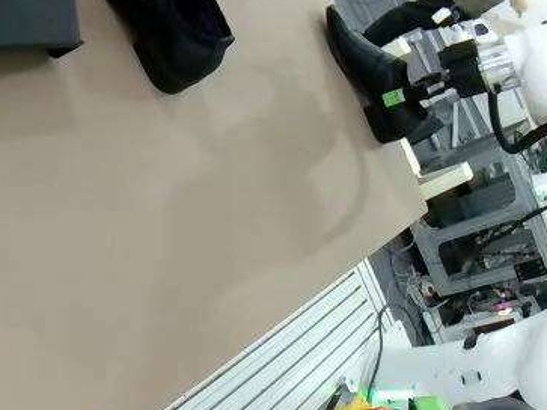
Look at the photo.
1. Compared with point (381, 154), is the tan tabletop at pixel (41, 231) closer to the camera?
Yes.
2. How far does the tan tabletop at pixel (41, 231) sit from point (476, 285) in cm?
Close to 249.4 centimeters.
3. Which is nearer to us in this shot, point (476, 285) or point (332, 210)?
Point (332, 210).
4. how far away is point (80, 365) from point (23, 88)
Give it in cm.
26.9 centimeters
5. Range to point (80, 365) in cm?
Point (80, 365) sits about 44.1 centimeters away.
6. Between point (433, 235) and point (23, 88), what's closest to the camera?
That's point (23, 88).
